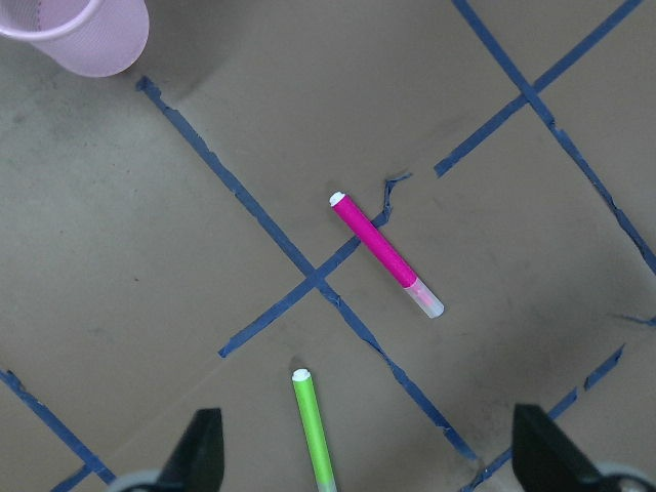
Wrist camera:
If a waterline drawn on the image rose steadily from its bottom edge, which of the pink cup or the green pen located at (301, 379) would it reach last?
the pink cup

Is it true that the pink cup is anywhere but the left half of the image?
no

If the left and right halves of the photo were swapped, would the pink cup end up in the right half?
yes

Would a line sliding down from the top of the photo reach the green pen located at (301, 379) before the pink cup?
no

